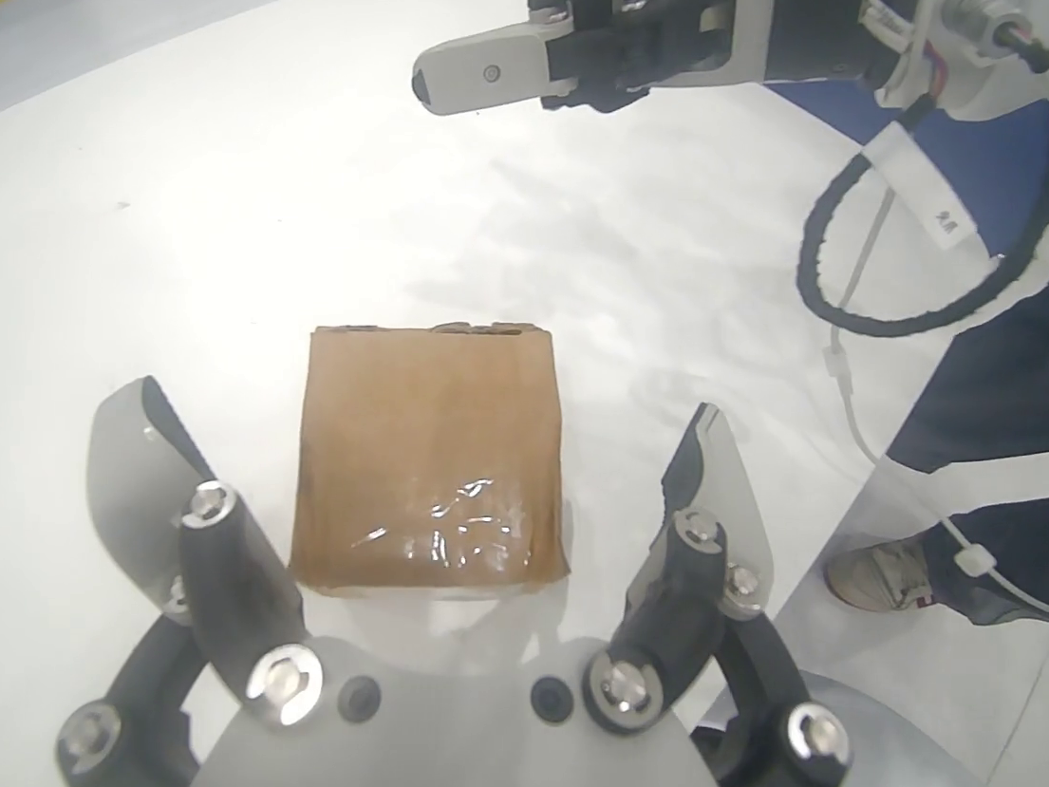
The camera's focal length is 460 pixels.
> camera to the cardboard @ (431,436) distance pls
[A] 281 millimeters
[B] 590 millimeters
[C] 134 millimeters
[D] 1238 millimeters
C
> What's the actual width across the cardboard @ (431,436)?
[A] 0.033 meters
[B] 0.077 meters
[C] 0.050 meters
B
